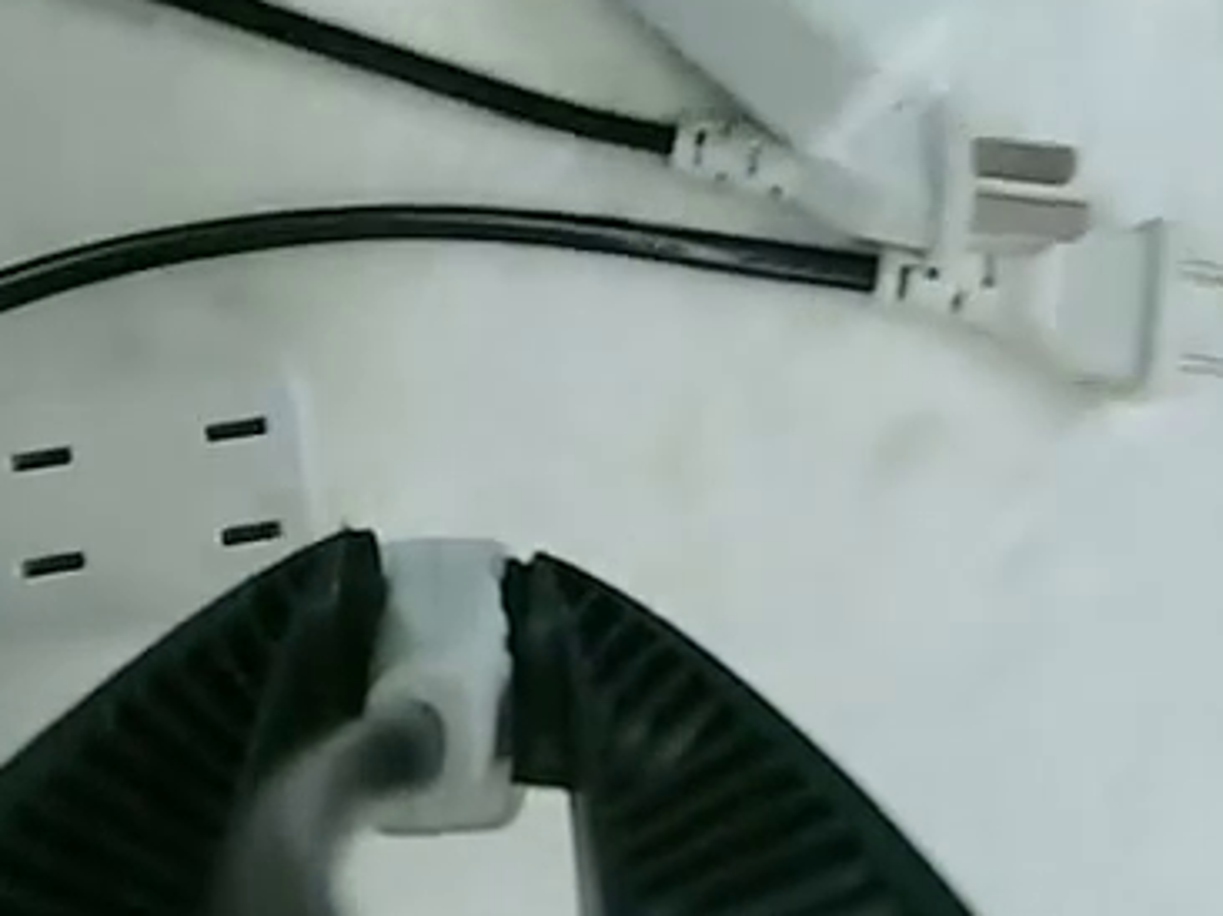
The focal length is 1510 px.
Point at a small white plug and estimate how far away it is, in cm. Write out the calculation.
Pixel: (1117, 312)
Endpoints: (1073, 241), (1092, 390)
Size in the image = √((1092 - 1073)² + (390 - 241)²) = 150 px
True size ≈ 2.0 cm
Depth = focal length × true size / size in the image = 1510 × 2.0 / 150 = 20.1 cm
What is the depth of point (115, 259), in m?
0.187
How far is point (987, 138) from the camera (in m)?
0.197
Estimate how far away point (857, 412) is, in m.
0.197
